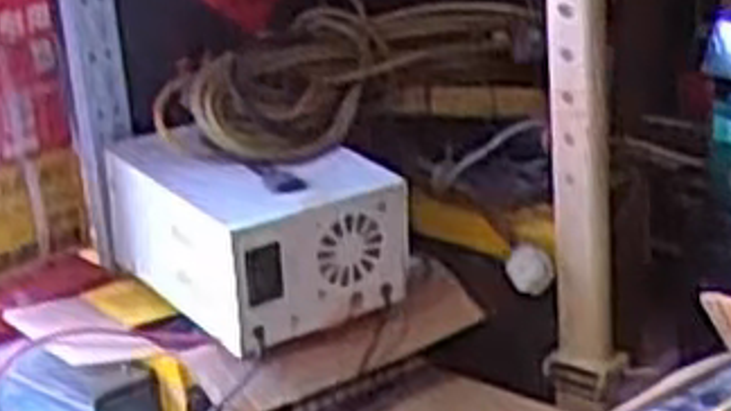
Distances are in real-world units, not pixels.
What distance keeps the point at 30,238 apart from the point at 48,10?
24.4cm

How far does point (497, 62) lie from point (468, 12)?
0.063m

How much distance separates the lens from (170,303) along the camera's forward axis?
57.86 inches

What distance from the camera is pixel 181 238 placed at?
1.408m

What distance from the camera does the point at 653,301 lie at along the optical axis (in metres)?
1.626

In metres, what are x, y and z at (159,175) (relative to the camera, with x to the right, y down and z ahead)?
(-0.188, -0.028, 1.410)

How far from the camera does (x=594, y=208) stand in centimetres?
142.3

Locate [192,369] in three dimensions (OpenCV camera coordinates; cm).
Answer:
(-15.7, 14.9, 139.5)

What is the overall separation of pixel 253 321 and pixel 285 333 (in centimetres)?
3.7

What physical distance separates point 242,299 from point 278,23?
350 millimetres

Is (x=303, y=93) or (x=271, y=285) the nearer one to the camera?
(x=271, y=285)

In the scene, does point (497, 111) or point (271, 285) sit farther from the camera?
point (497, 111)

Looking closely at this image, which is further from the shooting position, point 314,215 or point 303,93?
point 303,93

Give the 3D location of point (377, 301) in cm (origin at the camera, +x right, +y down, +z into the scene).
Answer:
(1.2, 9.2, 146.2)

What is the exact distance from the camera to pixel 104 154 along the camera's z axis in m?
1.483

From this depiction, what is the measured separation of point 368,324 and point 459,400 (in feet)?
0.392

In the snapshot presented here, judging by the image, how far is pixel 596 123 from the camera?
1.401 m

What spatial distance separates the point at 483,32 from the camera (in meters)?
1.558

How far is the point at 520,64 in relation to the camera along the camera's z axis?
158.6 cm

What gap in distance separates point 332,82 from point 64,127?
26.9 centimetres

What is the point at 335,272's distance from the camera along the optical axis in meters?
1.409
